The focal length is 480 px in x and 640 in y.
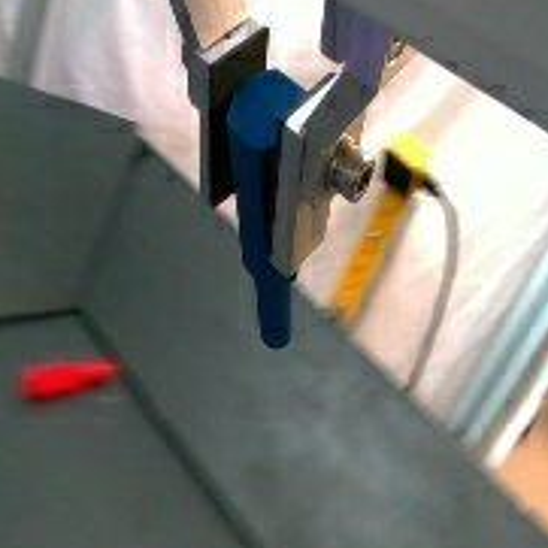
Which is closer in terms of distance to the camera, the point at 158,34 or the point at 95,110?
the point at 95,110

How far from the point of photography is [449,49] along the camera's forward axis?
0.07m

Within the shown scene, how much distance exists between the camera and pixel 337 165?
0.11 metres

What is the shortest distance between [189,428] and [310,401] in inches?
5.30

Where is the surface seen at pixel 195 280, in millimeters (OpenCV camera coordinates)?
(-99, 6, 588)

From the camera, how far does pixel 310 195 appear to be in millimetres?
119

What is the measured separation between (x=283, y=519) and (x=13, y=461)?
256 mm

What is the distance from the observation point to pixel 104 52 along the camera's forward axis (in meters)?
0.85

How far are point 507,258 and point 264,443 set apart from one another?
319 mm

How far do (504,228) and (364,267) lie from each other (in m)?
0.16

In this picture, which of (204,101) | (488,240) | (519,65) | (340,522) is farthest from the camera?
(488,240)

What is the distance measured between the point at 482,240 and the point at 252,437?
0.32 metres

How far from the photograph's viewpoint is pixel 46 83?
2.983ft

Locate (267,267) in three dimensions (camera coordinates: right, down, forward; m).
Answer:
(-0.002, -0.001, 0.158)

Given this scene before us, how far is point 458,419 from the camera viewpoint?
22.25 inches

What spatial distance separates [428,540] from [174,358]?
30.3 cm

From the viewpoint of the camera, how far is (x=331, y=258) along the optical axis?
0.64m

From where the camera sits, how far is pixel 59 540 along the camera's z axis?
352 mm

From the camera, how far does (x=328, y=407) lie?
517mm

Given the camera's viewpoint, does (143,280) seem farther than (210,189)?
Yes

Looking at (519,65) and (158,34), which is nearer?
(519,65)

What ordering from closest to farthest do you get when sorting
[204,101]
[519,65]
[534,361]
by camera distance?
[519,65] < [204,101] < [534,361]

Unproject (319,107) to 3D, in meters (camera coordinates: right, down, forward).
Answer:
(0.010, -0.028, 0.109)
